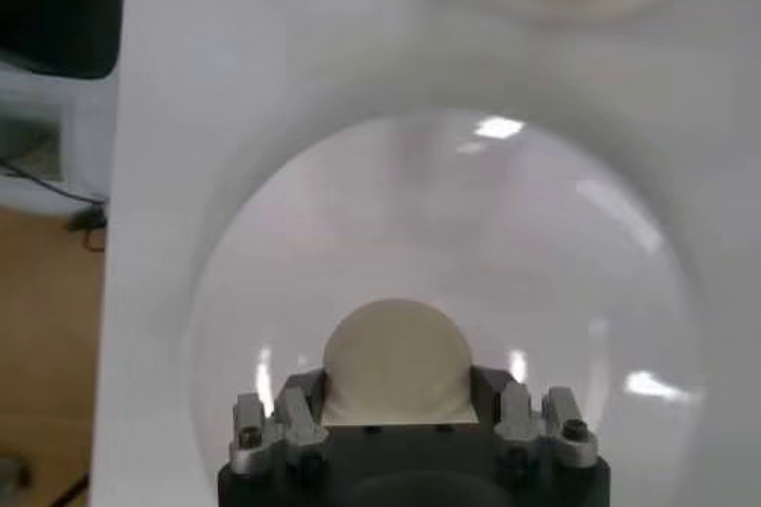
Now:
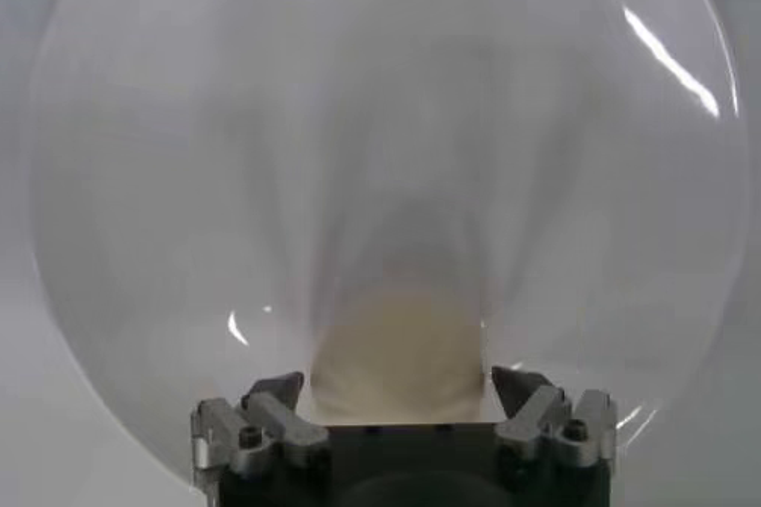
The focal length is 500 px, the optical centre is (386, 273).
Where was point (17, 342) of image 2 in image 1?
[153, 465]
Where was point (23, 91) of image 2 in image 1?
[177, 283]
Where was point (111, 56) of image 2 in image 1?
[247, 269]
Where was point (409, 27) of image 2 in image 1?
[454, 247]
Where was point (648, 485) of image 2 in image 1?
out of view
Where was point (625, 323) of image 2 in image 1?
[613, 464]
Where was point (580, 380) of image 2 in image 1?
hidden
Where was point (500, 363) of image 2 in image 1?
hidden
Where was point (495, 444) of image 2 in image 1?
on the gripper
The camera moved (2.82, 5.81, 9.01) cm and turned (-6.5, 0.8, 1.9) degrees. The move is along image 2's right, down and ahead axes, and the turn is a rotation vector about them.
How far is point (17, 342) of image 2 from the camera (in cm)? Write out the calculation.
In image 1: (153, 465)
Lens distortion: small
Corrected for the turn = (153, 465) rotated by (6.5, -0.8, -1.9) degrees = (159, 411)
Shift in x = 159 − 17 = 142 px
Pixels from centre = 159 − 386 = -227 px
Depth = (focal length × move right − pixels from centre × move ahead) / shift = (500 × 2.82 − (-227) × 9.01) / 142 = (1410 − (-2045.27)) / 142 = 3455.27 / 142 = 24.3 cm
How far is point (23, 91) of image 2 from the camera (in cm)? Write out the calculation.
In image 1: (177, 283)
Lens distortion: small
Corrected for the turn = (177, 283) rotated by (6.5, -0.8, -1.9) degrees = (168, 233)
Shift in x = 168 − 23 = 145 px
Pixels from centre = 168 − 386 = -218 px
Depth = (focal length × move right − pixels from centre × move ahead) / shift = (500 × 2.82 − (-218) × 9.01) / 145 = (1410 − (-1964.18)) / 145 = 3374.18 / 145 = 23.3 cm
